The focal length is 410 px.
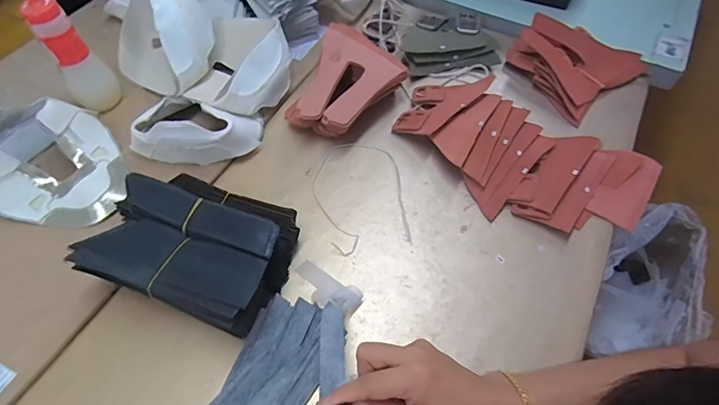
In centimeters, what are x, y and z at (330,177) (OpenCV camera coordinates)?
(-4.2, -3.7, 60.4)

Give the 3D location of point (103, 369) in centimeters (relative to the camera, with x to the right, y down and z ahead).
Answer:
(-29.1, 18.9, 46.9)

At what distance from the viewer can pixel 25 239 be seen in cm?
54.9

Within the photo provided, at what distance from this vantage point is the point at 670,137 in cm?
146.2

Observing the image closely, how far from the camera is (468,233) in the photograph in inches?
21.78

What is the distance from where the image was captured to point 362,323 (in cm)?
49.0

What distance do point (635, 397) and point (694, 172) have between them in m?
1.556

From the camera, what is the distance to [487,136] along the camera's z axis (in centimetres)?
59.9

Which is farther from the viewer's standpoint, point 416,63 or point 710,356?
point 416,63

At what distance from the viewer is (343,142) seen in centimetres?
63.9

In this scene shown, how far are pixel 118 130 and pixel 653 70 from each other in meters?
0.879

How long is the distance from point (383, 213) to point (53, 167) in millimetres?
493

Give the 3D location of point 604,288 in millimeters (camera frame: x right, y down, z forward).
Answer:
(453, 159, 763)

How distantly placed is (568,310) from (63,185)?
0.676 metres

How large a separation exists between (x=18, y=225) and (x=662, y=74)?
1001mm

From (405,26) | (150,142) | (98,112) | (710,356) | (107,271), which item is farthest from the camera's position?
(405,26)

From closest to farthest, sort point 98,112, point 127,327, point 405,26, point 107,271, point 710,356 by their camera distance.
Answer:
point 710,356, point 107,271, point 127,327, point 98,112, point 405,26

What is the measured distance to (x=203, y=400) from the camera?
1.474 ft

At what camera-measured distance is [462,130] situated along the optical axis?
1.970ft

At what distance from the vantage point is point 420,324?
1.604 feet

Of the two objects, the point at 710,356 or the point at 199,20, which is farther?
the point at 199,20

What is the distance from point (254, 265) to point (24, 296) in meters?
0.311

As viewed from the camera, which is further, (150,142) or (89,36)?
(89,36)
